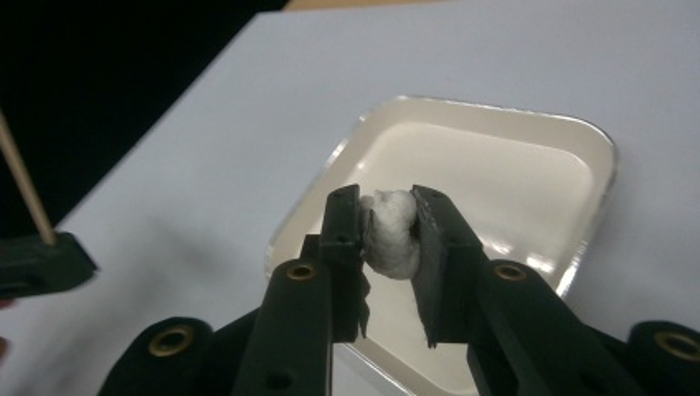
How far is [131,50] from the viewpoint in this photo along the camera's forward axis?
2.123 feet

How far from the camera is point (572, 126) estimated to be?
0.176 metres

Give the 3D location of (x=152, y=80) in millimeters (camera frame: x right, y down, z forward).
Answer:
(-378, -226, 685)

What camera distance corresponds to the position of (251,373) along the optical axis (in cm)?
4.7

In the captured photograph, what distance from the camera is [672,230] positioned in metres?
0.148

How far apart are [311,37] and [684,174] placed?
13.63 inches

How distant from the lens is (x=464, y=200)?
0.647 feet

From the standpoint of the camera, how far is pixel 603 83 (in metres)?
0.200

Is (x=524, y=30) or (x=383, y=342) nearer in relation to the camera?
(x=383, y=342)

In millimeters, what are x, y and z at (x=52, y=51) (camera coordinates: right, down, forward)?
(-505, -248, 605)

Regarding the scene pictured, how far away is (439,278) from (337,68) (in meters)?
0.295

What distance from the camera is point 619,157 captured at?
0.174 meters

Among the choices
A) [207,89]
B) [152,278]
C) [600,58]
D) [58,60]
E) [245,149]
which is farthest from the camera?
[58,60]

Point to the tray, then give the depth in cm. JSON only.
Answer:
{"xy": [496, 165], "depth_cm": 20.0}

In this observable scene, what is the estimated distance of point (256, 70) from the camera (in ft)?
1.337

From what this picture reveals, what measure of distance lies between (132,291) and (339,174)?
19.6cm

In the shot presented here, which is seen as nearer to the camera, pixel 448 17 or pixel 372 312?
pixel 372 312

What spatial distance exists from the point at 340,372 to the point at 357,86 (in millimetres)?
221
